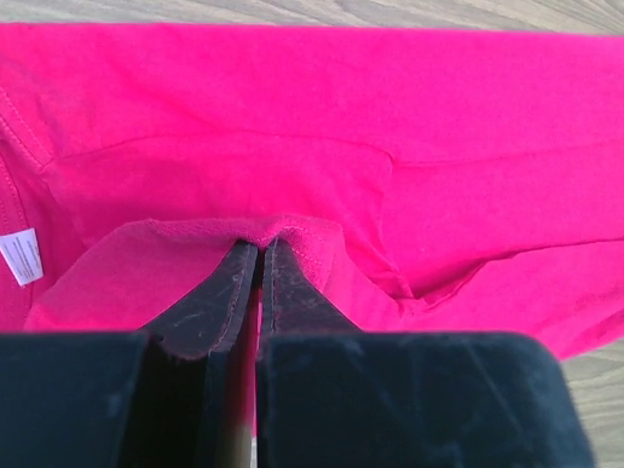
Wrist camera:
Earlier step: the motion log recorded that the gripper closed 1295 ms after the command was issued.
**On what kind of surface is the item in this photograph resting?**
It is resting on a greyish surface with a wood-grain appearance.

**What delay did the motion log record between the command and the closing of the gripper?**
1295 ms

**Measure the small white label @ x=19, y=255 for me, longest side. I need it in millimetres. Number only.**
27

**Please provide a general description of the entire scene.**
A bright pink piece of fabric, apparently a garment, lies partly folded on a flat surface with a wood-grain appearance. Dark gripper fingers extend from the bottom of the view and meet at a raised fold of the fabric. A small white label is visible on the left side of the fabric.

